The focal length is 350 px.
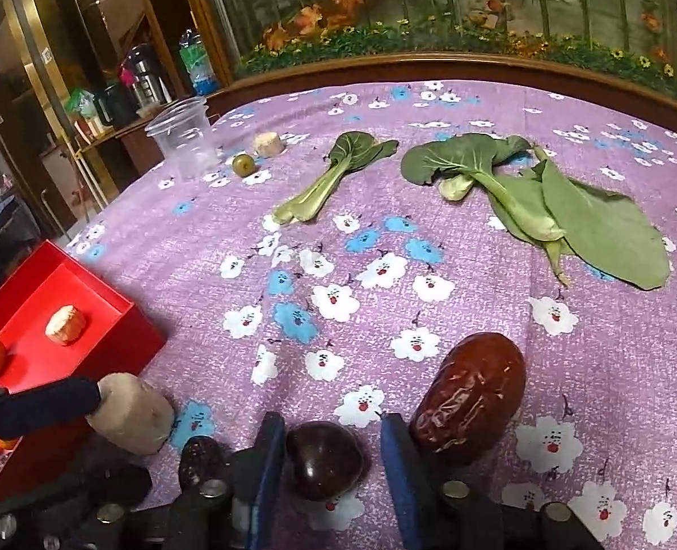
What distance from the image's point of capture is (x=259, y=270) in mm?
208

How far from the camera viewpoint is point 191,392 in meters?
0.149

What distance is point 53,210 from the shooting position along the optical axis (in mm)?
2606

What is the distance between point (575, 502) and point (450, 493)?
0.205ft

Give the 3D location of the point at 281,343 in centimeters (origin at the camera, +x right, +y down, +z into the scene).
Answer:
(-2.5, 3.0, 14.8)

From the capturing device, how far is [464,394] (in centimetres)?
9.9

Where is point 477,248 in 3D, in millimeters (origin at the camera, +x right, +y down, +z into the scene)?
(77, -17, 184)

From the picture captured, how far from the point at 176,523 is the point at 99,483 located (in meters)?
0.033

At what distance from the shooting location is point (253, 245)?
0.754ft

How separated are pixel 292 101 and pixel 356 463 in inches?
21.88

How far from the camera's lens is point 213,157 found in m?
0.373

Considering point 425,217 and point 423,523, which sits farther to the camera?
point 425,217

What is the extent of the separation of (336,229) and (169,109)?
294 millimetres

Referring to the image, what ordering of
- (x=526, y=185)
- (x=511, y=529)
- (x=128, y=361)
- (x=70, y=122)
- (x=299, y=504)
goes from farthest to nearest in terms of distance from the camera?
(x=70, y=122) > (x=526, y=185) > (x=128, y=361) > (x=299, y=504) > (x=511, y=529)

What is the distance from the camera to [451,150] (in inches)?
10.60

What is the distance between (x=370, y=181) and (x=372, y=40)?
108.1cm

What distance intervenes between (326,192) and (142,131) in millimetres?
1484

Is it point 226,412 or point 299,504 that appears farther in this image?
point 226,412

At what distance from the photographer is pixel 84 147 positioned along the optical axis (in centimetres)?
149.9

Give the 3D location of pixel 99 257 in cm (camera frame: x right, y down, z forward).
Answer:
(-23.3, -2.7, 28.5)

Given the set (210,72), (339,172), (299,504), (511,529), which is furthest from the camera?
(210,72)

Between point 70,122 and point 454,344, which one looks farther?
point 70,122

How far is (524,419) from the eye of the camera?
110 mm
